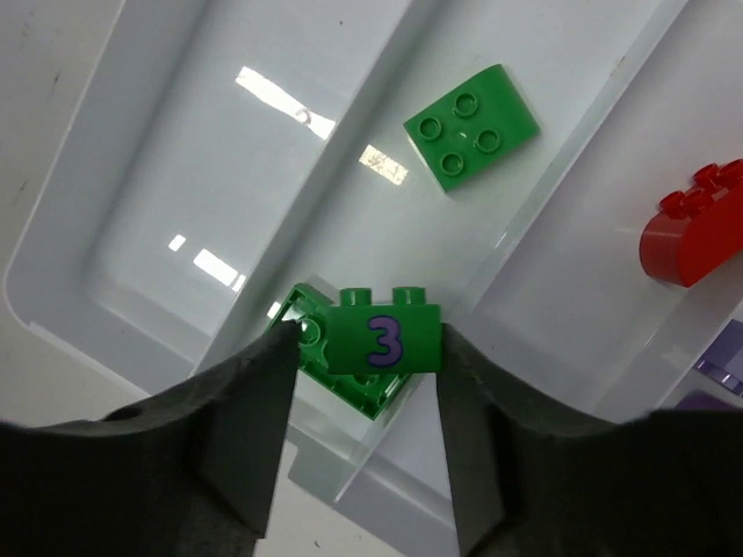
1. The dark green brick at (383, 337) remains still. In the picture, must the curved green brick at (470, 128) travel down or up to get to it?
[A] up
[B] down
[B]
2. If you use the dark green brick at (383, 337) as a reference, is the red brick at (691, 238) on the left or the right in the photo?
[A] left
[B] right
[B]
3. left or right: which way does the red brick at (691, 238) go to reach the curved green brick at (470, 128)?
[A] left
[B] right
[A]
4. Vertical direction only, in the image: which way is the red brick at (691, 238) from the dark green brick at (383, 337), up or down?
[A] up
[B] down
[A]
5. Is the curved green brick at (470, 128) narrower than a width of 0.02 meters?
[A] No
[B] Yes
[A]
